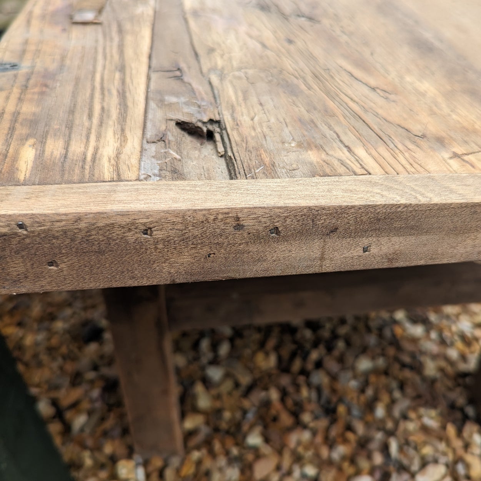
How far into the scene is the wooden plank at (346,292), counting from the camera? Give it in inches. Looks like 38.1 inches.
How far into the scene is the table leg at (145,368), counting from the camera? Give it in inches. Looks like 37.0 inches.
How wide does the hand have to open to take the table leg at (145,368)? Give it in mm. Somewhere near 70 millimeters.
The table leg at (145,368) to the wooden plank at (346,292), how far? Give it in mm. Around 292 millimeters, point to point.
